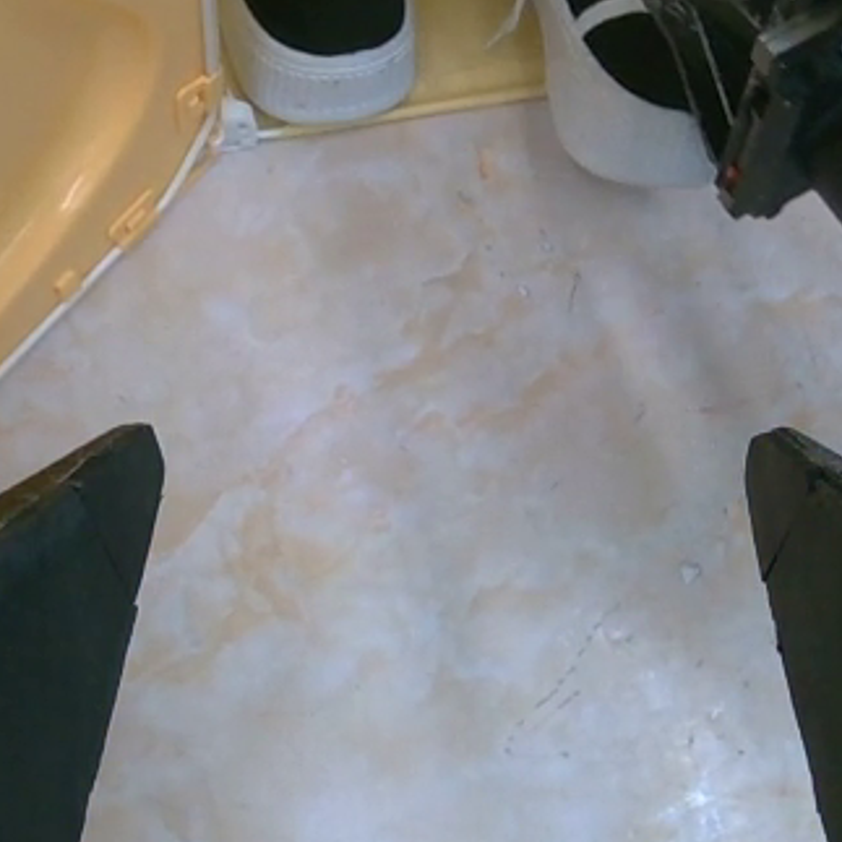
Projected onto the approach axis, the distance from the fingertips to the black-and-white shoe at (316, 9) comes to 24.9 cm.
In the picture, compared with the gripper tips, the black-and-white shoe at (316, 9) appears higher.
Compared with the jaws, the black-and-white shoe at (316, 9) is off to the left.
